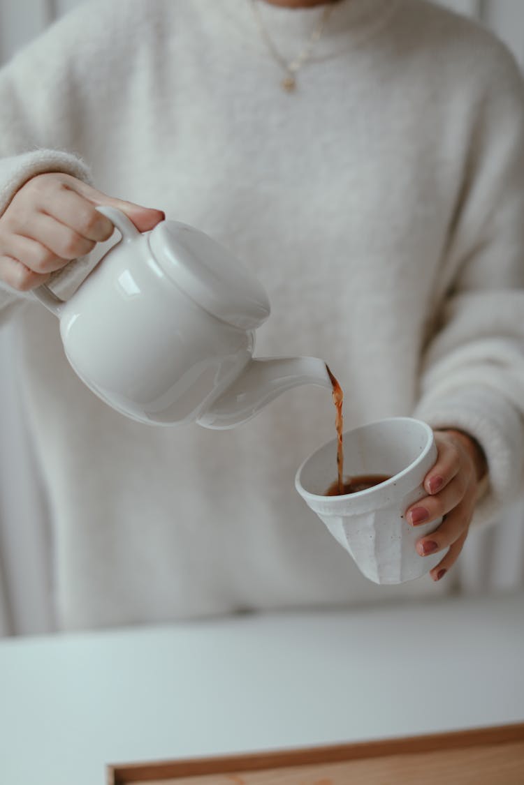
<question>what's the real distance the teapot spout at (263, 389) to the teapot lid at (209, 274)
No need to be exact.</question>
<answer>9 cm.</answer>
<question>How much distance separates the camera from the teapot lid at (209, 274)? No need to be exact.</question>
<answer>64 cm.</answer>
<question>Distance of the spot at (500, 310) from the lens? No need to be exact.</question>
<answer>101 cm.</answer>
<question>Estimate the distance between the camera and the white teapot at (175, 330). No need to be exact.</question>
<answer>64 cm.</answer>
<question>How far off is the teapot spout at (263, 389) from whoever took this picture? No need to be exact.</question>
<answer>69 cm.</answer>
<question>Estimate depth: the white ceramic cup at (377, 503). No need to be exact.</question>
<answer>68 cm.</answer>
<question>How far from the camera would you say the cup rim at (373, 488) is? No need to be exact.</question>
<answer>68 cm.</answer>
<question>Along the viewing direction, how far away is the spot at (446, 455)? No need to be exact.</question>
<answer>75 cm.</answer>
